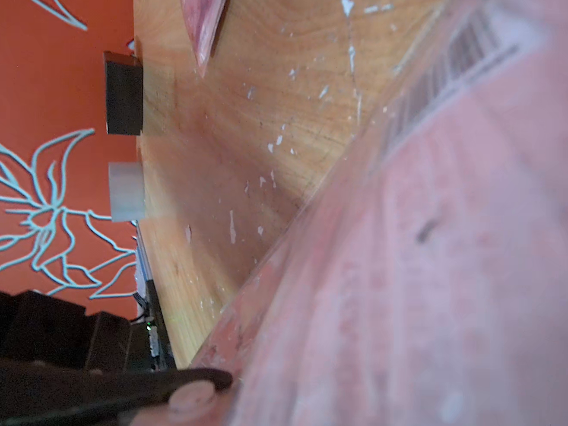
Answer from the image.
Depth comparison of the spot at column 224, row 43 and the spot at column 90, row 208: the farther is the spot at column 90, row 208.
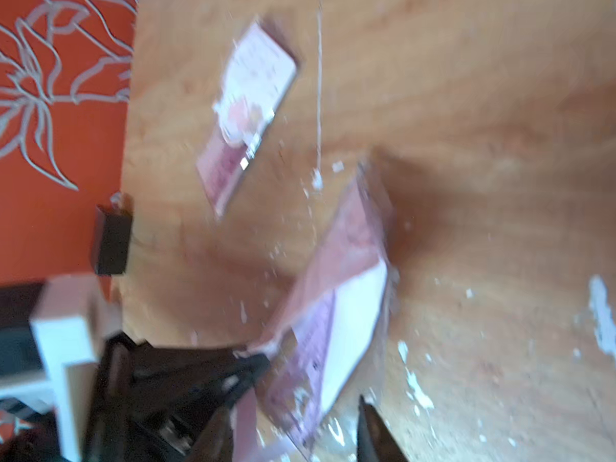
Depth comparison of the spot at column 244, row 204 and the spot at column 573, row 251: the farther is the spot at column 244, row 204.
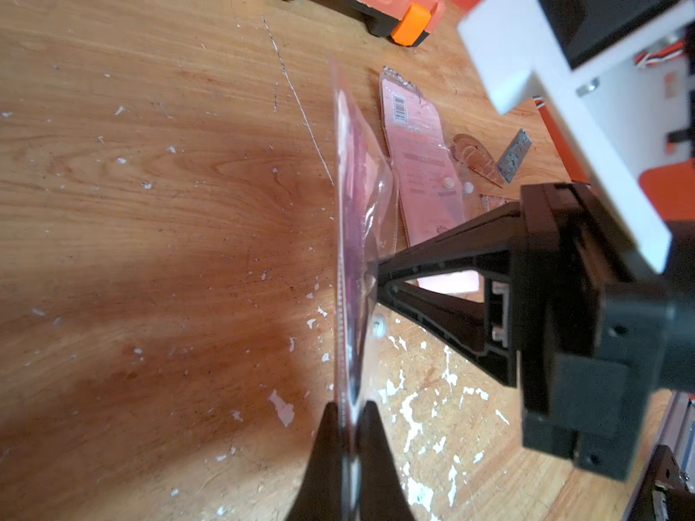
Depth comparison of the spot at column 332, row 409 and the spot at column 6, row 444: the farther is the spot at column 6, row 444.
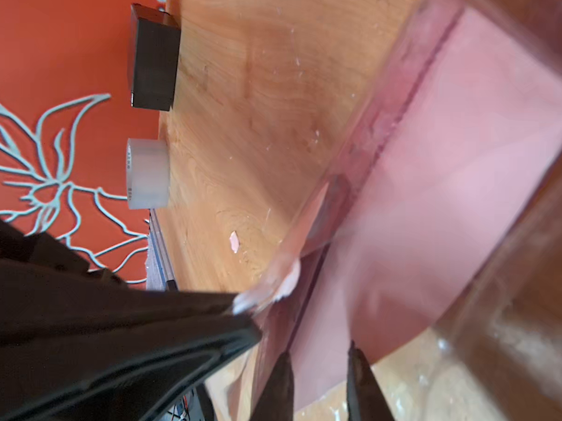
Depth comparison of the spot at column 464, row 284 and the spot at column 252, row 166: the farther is the spot at column 252, row 166.
